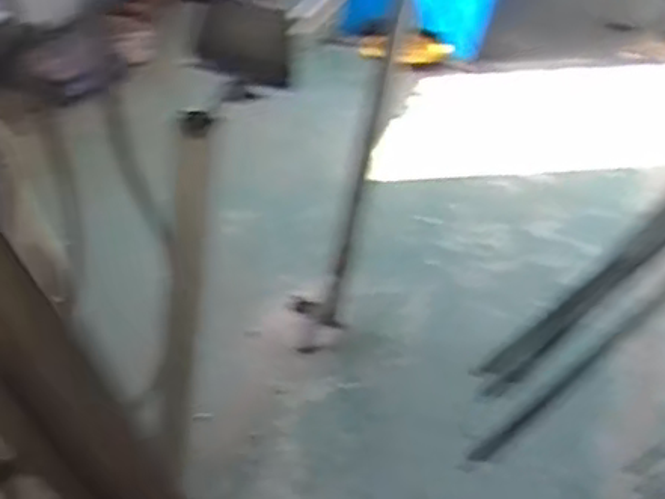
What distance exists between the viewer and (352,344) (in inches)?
89.32

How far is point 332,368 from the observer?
2239 millimetres

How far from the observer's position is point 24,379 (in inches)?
54.92

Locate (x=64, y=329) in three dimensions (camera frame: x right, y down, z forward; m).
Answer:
(-0.457, 0.133, 1.412)

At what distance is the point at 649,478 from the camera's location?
1.80 meters

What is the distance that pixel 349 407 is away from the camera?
7.173 ft

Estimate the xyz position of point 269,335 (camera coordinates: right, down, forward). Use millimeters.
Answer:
(-173, 224, 2242)

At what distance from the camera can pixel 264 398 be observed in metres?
2.09

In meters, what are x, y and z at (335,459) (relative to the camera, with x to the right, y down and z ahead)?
(0.000, 0.492, 2.023)

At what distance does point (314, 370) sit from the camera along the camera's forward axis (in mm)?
2214

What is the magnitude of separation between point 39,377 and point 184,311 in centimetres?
40.9

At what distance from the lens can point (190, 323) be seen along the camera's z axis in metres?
1.17

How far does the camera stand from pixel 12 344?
4.509 feet
